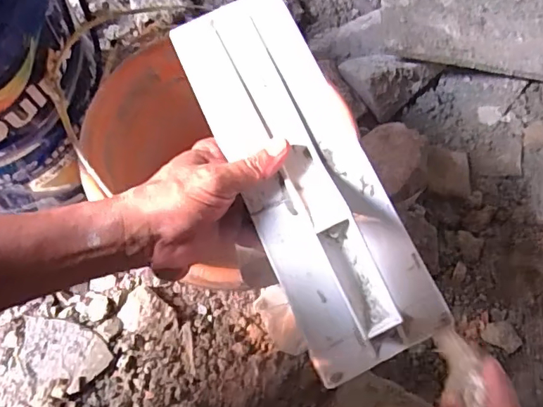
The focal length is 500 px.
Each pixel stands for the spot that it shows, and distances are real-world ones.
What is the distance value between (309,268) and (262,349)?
28.2 centimetres

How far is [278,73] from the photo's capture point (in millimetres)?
366

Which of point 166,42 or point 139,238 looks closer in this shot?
point 139,238

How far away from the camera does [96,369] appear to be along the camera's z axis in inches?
24.28

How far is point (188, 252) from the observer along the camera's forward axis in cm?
36.7

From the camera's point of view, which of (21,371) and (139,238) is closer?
(139,238)

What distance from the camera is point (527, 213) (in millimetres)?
699

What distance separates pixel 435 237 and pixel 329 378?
1.179 feet

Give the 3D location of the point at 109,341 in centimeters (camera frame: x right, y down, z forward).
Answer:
(-19.6, 16.9, 63.5)

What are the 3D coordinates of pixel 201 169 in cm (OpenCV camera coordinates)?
(-4.8, -2.4, 35.0)

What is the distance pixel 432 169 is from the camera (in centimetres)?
69.6

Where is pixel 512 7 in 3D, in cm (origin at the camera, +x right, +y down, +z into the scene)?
(41.9, -34.2, 81.5)

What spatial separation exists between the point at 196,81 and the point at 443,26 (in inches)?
21.85

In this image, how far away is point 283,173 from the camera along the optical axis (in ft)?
1.219

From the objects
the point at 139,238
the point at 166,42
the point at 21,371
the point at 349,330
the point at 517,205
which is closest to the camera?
the point at 139,238

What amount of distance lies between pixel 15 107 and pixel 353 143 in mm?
313

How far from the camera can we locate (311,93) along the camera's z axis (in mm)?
375

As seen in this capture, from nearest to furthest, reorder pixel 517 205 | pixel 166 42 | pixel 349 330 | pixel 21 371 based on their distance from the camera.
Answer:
pixel 349 330
pixel 166 42
pixel 21 371
pixel 517 205

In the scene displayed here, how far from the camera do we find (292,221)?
38.0 centimetres

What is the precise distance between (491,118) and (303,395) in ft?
1.708

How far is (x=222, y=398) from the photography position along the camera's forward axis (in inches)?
24.24

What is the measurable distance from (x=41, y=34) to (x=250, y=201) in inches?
9.91

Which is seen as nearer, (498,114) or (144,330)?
(144,330)
